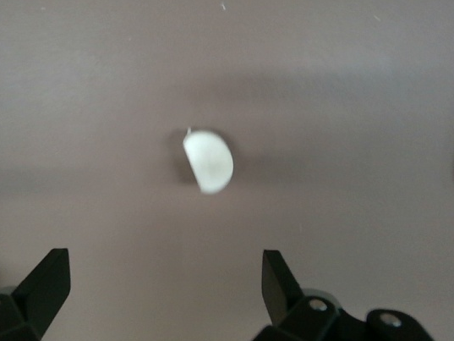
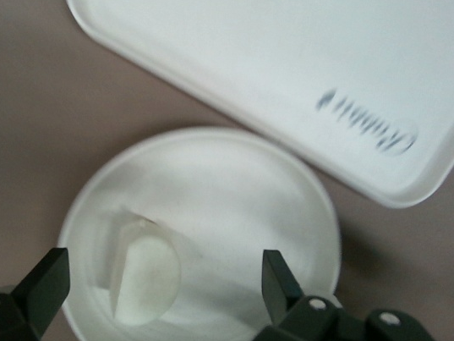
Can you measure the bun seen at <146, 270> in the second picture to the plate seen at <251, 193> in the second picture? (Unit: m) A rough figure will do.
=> 0.09
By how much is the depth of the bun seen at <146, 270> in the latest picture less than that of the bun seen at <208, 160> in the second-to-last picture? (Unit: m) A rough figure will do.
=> 0.12
